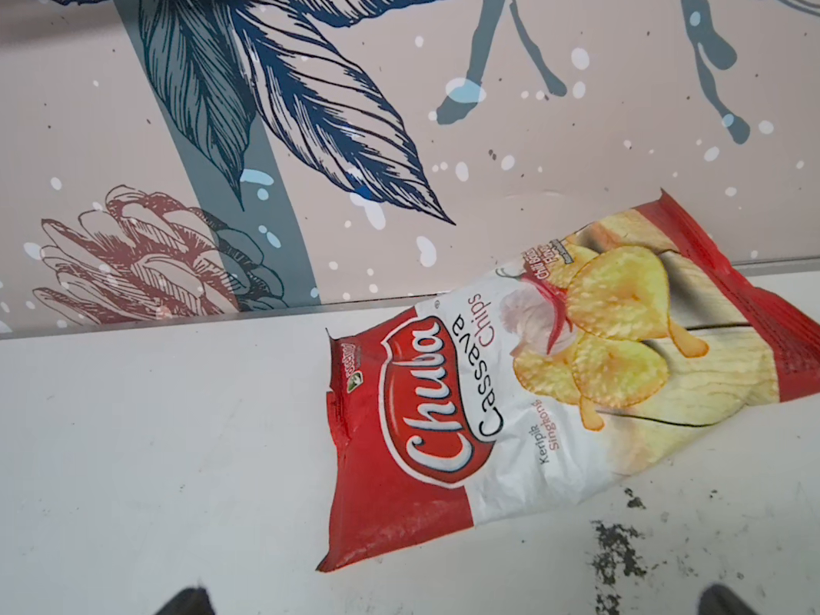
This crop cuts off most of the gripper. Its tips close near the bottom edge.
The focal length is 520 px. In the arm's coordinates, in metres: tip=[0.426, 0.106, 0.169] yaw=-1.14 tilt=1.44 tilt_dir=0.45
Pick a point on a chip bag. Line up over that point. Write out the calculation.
Chip bag: at (551, 375)
Spot straight below the gripper: below the image
Error right in the image ≈ 0.041 m
Error up in the image ≈ 0.167 m
Image right, in the arm's axes = (cos(yaw), sin(yaw)) = (cos(-1.14), sin(-1.14)) = (0.418, -0.909)
Image up, in the arm's axes = (-sin(yaw), cos(yaw)) = (0.909, 0.418)
Move = error right × image right + error up × image up = 0.041 × (0.418, -0.909) + 0.167 × (0.909, 0.418) = (0.169, 0.033) m
Target = tip + move = (0.426, 0.106) + (0.169, 0.033) = (0.595, 0.139) m
Distance to move = √(0.169² + 0.033²) = 0.172 m
Lined up already (within 0.02 m)? 0.172 ≥ 0.02, so no
